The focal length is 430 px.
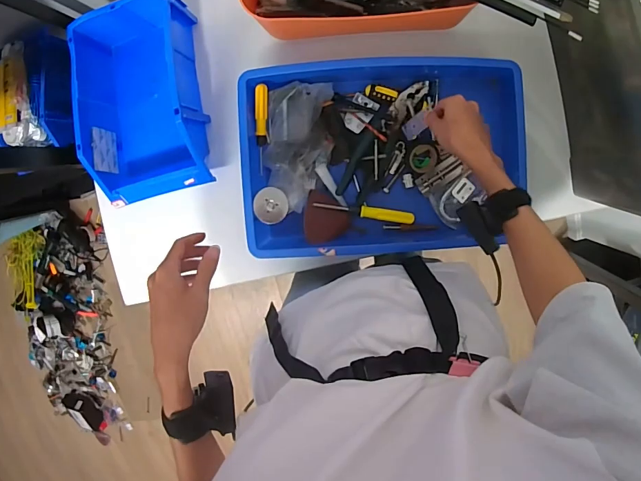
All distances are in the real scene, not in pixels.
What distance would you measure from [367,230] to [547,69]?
1.423ft

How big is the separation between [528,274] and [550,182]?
1.136 ft

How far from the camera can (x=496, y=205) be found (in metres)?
0.476

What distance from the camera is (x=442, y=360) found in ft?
1.388

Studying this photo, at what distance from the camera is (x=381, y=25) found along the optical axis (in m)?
0.581

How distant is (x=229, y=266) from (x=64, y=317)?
4.065 feet

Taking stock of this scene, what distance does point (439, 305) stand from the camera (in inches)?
18.75

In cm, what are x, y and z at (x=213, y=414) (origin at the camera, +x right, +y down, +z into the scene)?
(-11.7, 18.0, 41.2)

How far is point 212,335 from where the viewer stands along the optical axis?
5.205ft

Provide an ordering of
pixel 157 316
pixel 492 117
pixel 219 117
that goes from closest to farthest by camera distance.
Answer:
pixel 157 316 → pixel 492 117 → pixel 219 117

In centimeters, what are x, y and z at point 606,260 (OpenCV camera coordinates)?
(99.3, 7.1, 123.7)

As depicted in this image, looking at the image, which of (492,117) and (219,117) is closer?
(492,117)

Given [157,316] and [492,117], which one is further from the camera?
[492,117]

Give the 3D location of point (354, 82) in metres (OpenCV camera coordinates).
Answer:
(0.049, -0.252, 0.645)

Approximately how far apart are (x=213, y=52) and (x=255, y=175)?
0.246 m

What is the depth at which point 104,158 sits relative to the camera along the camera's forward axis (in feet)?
2.133

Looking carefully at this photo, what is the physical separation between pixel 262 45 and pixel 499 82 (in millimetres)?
392

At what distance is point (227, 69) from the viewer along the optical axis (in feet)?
2.221

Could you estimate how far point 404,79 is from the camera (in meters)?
0.641

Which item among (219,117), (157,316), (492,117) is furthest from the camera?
(219,117)

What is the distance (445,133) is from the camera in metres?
0.519

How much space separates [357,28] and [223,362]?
1356 millimetres
